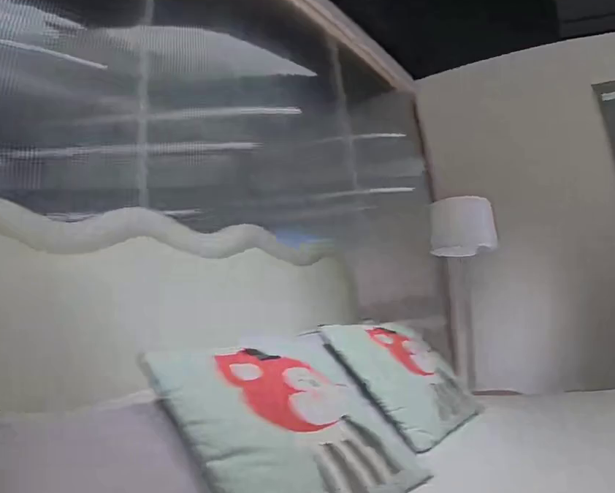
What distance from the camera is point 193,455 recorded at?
56.2 centimetres

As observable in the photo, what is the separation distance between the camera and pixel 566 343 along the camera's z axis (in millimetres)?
2373

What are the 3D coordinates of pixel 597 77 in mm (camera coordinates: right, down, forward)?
(2062, -1351, 2438)

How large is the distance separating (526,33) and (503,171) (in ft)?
3.960

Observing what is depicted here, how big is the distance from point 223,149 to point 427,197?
6.562ft

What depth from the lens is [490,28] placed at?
295.2 cm

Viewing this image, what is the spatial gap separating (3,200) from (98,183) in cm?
26.3

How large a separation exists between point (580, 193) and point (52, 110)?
115.64 inches

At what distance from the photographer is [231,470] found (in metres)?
0.506

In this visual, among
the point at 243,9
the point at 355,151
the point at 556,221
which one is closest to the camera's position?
the point at 243,9

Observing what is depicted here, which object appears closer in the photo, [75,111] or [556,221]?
[75,111]

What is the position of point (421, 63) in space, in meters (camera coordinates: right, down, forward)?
(0.936, -1.598, 3.306)

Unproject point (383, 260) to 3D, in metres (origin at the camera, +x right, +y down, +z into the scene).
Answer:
(0.398, 0.066, 2.176)

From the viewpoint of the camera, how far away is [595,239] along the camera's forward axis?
2369 millimetres

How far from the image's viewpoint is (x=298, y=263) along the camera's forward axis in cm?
145.7

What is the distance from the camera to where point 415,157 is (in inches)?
117.45

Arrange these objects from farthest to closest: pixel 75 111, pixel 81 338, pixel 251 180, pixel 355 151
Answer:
pixel 355 151 → pixel 251 180 → pixel 75 111 → pixel 81 338

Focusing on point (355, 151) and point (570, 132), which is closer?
point (355, 151)

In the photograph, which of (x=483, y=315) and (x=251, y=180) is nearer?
(x=251, y=180)

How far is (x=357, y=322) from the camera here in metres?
1.642

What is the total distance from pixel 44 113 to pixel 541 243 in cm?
282.8

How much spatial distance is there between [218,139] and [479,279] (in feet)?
7.105

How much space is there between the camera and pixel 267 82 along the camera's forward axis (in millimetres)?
1695
